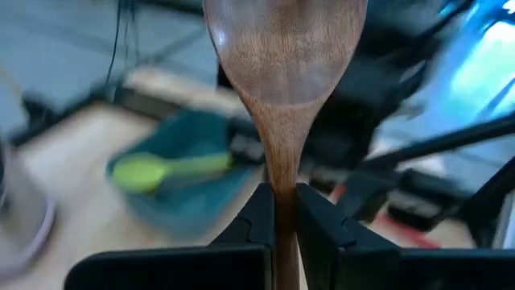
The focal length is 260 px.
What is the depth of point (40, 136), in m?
0.431
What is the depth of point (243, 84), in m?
0.097
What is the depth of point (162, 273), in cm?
3.6
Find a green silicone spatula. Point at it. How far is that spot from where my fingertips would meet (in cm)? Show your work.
Where the fingertips would meet: at (283, 193), depth ≈ 11.0 cm
Green silicone spatula: at (142, 170), depth ≈ 33.5 cm
Ahead = object depth - fingertip depth = 33.5 - 11.0 = 22.5 cm
Right of the fingertips ≈ -16.2 cm
Down from the fingertips ≈ 1.0 cm
Distance = sqrt(ahead^2 + right^2 + down^2) = sqrt(22.5^2 + (-16.2)^2 + 1.0^2) = 27.7 cm
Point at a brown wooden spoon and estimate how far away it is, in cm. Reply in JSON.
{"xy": [285, 40], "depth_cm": 9.7}
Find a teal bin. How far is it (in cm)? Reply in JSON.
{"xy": [185, 205], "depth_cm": 37.2}
